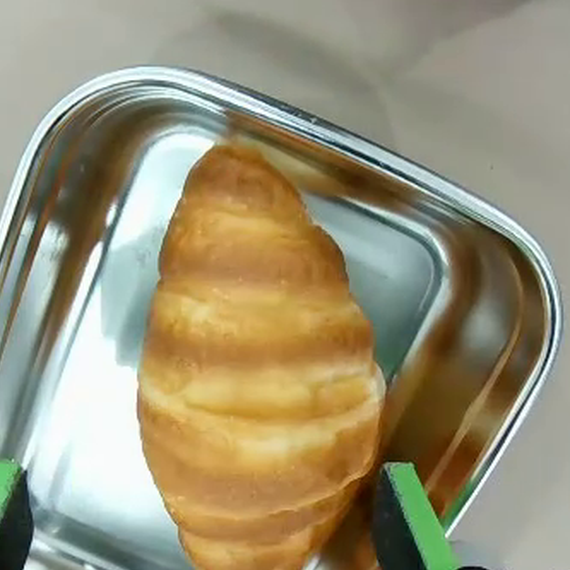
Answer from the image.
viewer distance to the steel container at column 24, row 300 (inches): 6.1
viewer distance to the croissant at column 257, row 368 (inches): 5.9
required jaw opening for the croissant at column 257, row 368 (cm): 6.4
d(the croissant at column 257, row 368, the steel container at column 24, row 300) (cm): 6.2
